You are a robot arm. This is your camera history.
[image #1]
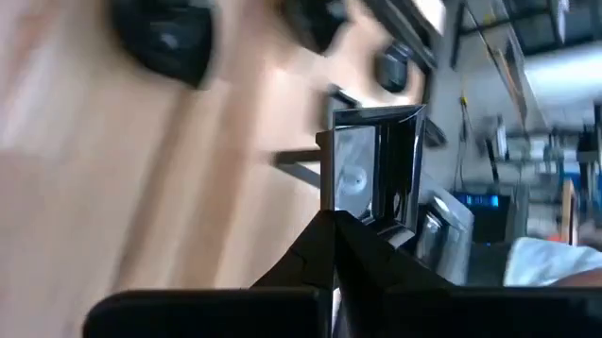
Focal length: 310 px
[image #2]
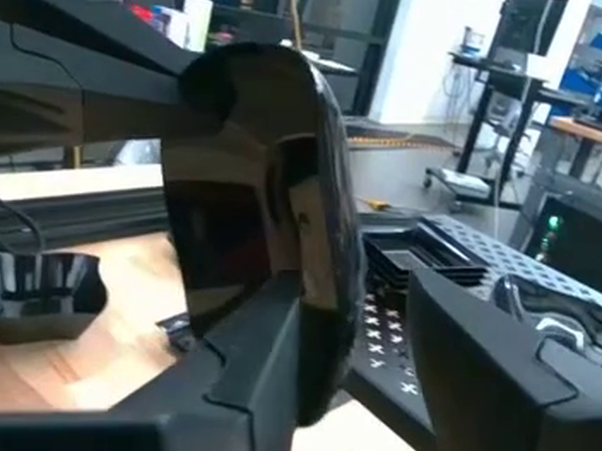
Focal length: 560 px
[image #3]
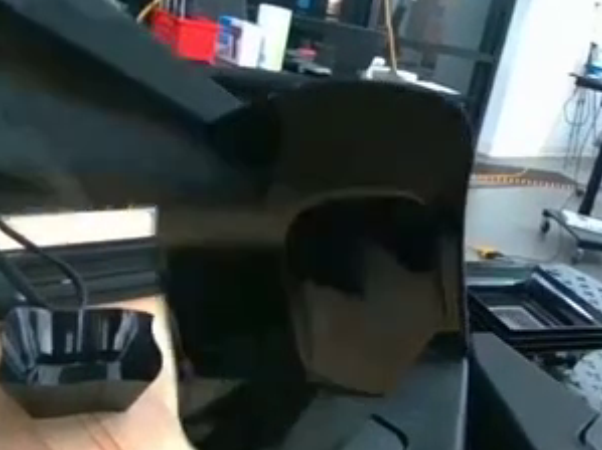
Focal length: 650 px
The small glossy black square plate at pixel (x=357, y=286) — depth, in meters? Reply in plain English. Roughly 0.127 m.
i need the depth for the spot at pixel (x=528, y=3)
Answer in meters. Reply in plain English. 4.945 m.
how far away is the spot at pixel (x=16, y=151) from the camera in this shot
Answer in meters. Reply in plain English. The camera is 0.119 m from the spot at pixel (x=16, y=151).
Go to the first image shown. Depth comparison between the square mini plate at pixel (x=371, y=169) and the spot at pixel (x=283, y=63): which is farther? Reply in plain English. The spot at pixel (x=283, y=63) is farther.
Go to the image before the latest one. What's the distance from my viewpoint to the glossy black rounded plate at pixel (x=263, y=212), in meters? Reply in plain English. Roughly 0.139 m from the viewpoint.
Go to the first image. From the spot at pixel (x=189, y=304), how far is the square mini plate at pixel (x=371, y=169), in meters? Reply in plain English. I get 0.104 m.
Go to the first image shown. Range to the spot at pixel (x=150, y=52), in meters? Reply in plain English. I'd estimate 0.219 m.
